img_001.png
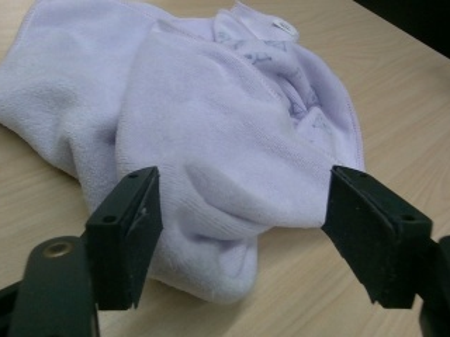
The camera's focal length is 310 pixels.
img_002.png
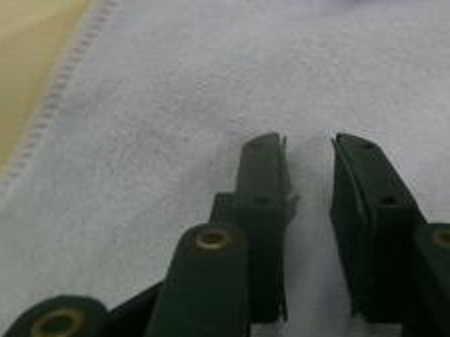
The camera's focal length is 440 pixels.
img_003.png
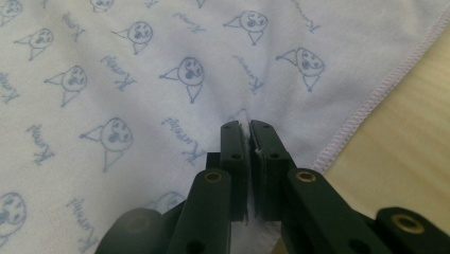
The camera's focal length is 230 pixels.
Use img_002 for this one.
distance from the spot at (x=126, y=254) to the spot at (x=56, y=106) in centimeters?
In the real scene, the spot at (x=126, y=254) and the spot at (x=56, y=106) are separated by 3.9 cm, point to point.
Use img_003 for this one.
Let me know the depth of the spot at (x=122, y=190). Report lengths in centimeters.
The spot at (x=122, y=190) has a depth from the camera of 10.5 cm.
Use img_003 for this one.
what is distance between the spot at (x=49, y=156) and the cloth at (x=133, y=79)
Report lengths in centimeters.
Taking depth into account, the spot at (x=49, y=156) and the cloth at (x=133, y=79) are 6.1 cm apart.
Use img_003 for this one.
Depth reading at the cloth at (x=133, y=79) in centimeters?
The range from the camera to the cloth at (x=133, y=79) is 14.0 cm.
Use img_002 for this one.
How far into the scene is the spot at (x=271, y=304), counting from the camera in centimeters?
The spot at (x=271, y=304) has a depth from the camera of 7.7 cm.
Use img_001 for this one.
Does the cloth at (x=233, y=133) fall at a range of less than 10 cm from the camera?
no
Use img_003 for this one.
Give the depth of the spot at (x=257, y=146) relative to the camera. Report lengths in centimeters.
The camera sees the spot at (x=257, y=146) at a depth of 8.5 cm.
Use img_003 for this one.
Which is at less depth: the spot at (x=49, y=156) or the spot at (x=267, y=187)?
In the comparison between the spot at (x=49, y=156) and the spot at (x=267, y=187), the closer to the camera is the spot at (x=267, y=187).
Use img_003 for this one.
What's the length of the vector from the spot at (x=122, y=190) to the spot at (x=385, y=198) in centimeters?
In the real scene, the spot at (x=122, y=190) and the spot at (x=385, y=198) are separated by 12.7 cm, point to point.
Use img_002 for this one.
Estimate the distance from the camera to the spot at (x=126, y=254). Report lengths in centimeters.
Relative to the camera, the spot at (x=126, y=254) sits at a depth of 9.6 cm.
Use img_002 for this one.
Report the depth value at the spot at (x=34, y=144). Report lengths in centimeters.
From where the picture was taken, the spot at (x=34, y=144) is about 10.2 cm away.
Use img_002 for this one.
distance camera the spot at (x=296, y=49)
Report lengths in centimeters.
The distance between the lens and the spot at (x=296, y=49) is 12.0 cm.
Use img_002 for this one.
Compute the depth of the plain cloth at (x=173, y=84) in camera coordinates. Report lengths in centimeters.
Along the camera's viewing axis, the plain cloth at (x=173, y=84) is 10.9 cm out.
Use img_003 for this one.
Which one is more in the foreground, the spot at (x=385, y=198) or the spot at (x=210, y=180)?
Between the spot at (x=385, y=198) and the spot at (x=210, y=180), the one that comes first in depth is the spot at (x=210, y=180).
